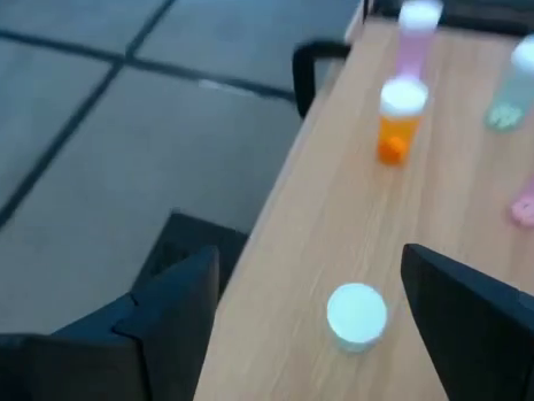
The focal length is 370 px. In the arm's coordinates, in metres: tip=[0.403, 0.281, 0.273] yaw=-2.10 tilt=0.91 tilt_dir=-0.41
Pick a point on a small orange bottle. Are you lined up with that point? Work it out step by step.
Small orange bottle: at (403, 98)
Going straight down, the gripper lands at: (327, 344)
Error right in the picture ≈ 0.056 m
Error up in the picture ≈ 0.126 m
Picture right, in the arm's axes = (cos(yaw), sin(yaw)) = (cos(-2.10), sin(-2.10)) = (-0.505, -0.863)
Picture up, in the arm's axes = (-sin(yaw), cos(yaw)) = (0.863, -0.505)
Move = error right × picture right + error up × picture up = 0.056 × (-0.505, -0.863) + 0.126 × (0.863, -0.505) = (0.080, -0.112) m
Goal = tip + move = (0.403, 0.281) + (0.080, -0.112) = (0.483, 0.169) m
Length of the move = √(0.080² + (-0.112)²) = 0.138 m
Lined up (within 0.02 m)? 0.138 ≥ 0.02, so no
